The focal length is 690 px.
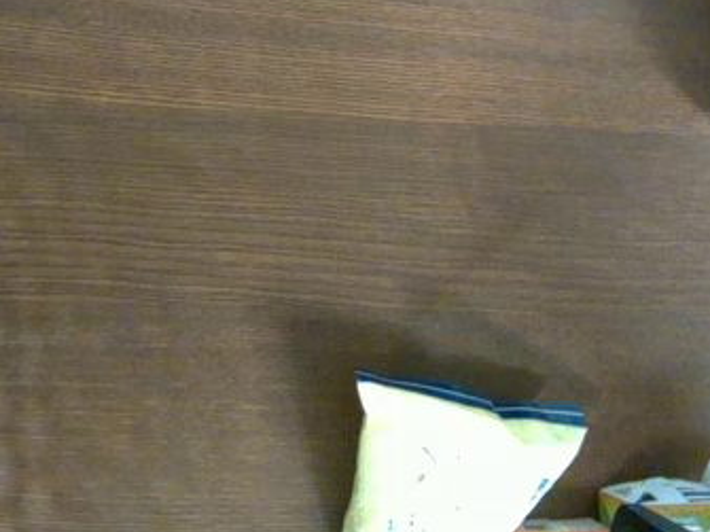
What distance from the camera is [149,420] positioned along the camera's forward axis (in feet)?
1.162

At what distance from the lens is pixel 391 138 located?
15.48 inches

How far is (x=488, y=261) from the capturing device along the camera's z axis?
39.9cm

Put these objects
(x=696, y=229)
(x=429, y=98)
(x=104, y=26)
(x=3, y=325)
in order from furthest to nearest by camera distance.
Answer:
1. (x=696, y=229)
2. (x=429, y=98)
3. (x=104, y=26)
4. (x=3, y=325)

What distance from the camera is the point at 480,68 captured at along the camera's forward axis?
40.7 cm

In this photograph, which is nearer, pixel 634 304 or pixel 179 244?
pixel 179 244

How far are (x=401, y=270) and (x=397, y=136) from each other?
0.245 ft

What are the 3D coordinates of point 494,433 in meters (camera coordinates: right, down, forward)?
(0.066, 0.081, 0.338)

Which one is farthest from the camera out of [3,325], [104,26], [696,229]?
[696,229]

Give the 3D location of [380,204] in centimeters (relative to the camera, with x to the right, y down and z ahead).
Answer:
(1.3, -3.4, 38.9)

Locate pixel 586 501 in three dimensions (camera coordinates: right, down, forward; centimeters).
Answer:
(12.9, 13.3, 39.9)

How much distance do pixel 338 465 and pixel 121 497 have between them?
11.7 centimetres

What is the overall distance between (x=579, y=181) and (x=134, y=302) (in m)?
0.260

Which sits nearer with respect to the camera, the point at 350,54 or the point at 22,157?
the point at 22,157

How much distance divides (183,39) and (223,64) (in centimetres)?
2.6

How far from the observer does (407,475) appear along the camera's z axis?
12.85 inches

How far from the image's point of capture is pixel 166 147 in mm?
368

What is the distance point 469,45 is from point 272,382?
0.721ft

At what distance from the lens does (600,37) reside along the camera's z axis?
423 mm

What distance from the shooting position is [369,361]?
14.99 inches

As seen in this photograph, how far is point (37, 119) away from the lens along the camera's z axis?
355mm

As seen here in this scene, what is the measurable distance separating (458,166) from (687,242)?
142 millimetres

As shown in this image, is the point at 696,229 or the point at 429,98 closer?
the point at 429,98
